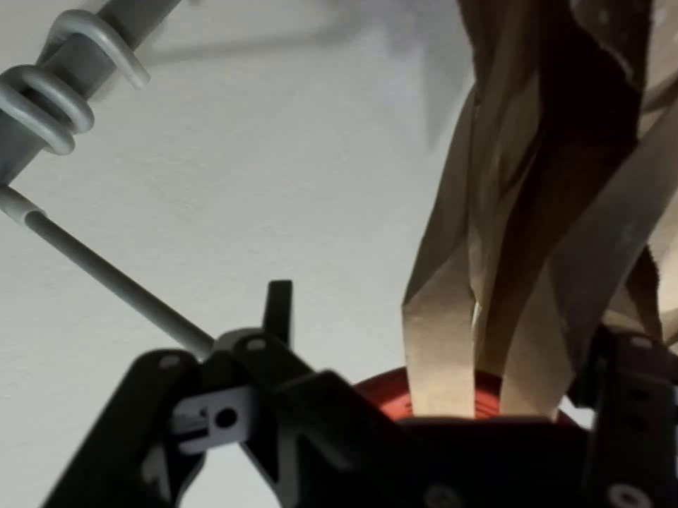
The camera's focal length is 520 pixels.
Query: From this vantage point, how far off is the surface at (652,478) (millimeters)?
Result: 74 mm
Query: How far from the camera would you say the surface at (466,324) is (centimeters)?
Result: 13.9 cm
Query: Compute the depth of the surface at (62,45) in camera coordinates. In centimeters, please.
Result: 28.7 cm
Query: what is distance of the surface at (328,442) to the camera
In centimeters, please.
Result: 8.4 cm
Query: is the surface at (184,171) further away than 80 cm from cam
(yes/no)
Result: no
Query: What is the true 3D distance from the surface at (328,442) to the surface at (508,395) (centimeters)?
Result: 7.5 cm
